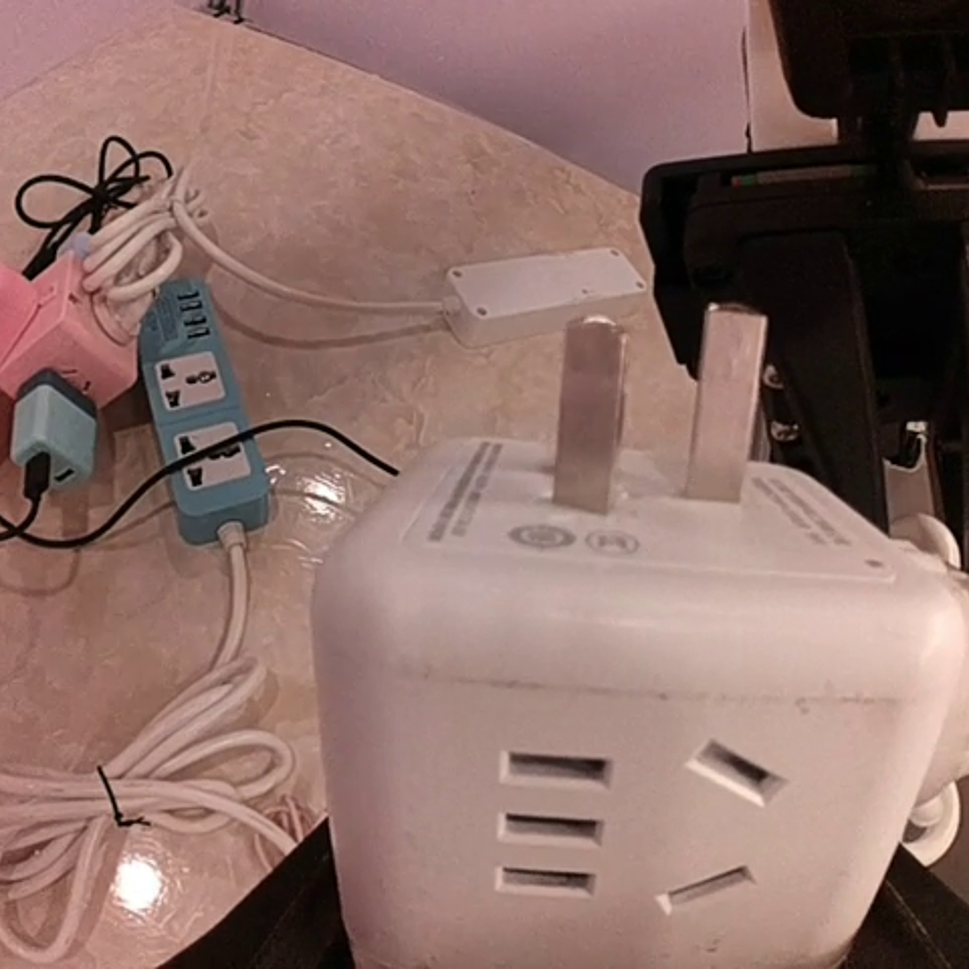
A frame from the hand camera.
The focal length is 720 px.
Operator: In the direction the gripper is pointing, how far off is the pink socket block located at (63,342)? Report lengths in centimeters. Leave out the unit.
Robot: 21.0
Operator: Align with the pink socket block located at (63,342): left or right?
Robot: left
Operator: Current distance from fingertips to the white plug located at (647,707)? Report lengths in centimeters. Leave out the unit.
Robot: 5.4
